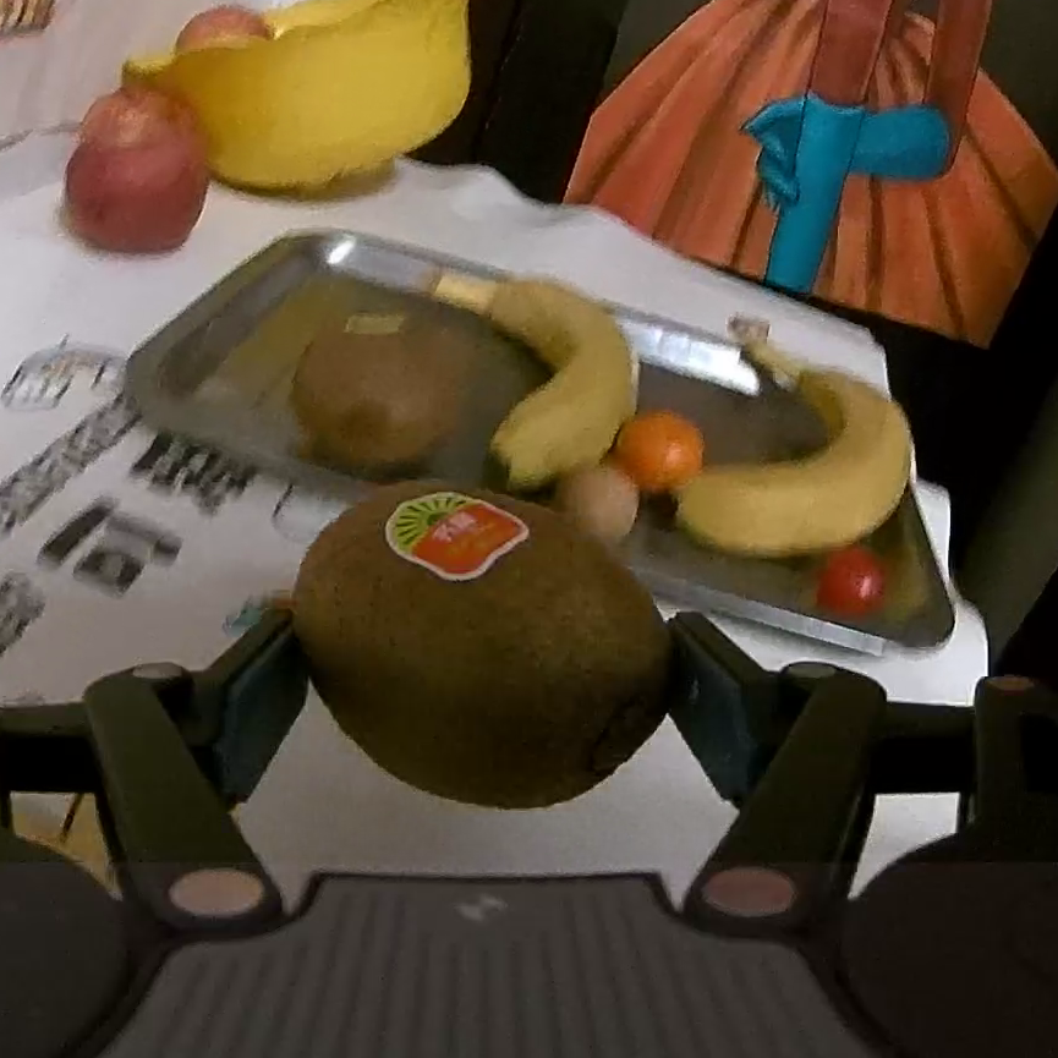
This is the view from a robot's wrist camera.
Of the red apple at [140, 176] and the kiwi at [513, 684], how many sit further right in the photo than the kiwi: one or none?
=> none
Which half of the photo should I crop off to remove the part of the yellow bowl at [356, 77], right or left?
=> left
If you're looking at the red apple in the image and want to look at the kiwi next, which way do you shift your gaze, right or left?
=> right
